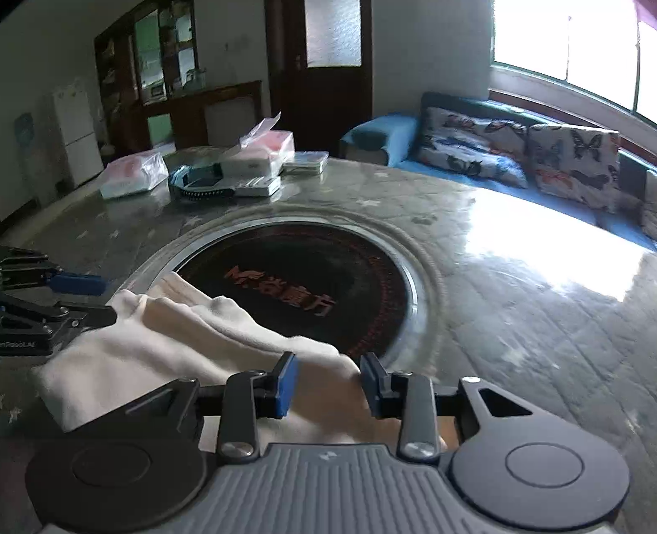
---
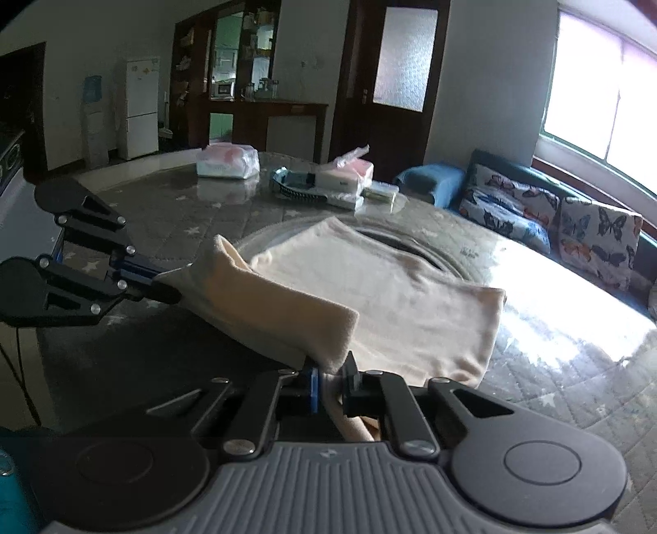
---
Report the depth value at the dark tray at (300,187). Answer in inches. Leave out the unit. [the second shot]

22.0

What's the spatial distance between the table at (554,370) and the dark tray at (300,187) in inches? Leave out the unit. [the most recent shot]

20.0

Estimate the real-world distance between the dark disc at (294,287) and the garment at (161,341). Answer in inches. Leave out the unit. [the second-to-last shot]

5.1

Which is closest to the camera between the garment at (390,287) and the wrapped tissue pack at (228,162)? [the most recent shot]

garment

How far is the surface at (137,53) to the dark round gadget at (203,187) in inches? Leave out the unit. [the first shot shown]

172.7

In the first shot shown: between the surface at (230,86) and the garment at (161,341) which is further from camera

surface at (230,86)

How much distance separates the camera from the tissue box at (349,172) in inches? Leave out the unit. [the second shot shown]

21.5

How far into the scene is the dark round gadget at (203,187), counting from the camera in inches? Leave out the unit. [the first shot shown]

17.1

